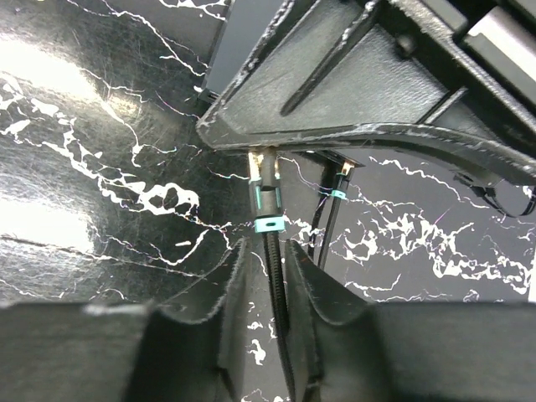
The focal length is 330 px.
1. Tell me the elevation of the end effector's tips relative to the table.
~12.2 centimetres
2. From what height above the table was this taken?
~25.6 centimetres
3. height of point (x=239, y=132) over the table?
~13.7 centimetres
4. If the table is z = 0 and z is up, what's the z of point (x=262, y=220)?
~13.7 centimetres
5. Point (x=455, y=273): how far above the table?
~0.0 centimetres
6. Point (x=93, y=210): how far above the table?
~0.0 centimetres
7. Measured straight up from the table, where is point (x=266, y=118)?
~14.4 centimetres
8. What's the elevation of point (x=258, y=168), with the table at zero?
~13.4 centimetres
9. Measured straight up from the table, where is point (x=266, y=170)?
~13.7 centimetres
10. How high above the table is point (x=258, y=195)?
~13.5 centimetres
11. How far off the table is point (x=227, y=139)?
~13.3 centimetres
